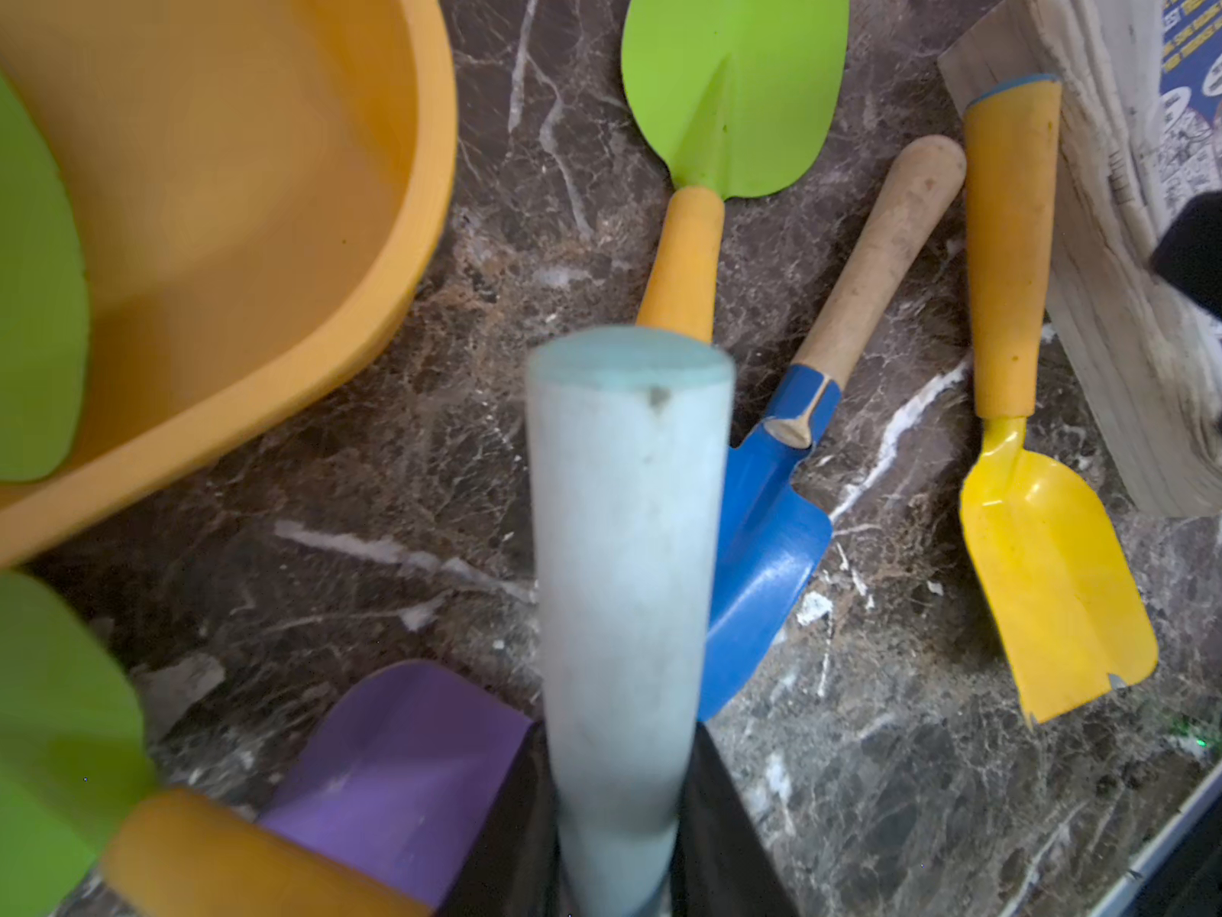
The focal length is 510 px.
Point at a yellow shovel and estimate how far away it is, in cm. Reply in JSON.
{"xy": [1043, 545], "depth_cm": 19.8}
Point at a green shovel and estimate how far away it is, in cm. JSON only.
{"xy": [733, 68], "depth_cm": 15.9}
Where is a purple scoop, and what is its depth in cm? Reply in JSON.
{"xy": [392, 785], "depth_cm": 12.5}
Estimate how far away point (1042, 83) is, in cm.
15.8
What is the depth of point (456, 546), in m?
0.14
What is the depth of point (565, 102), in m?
0.15
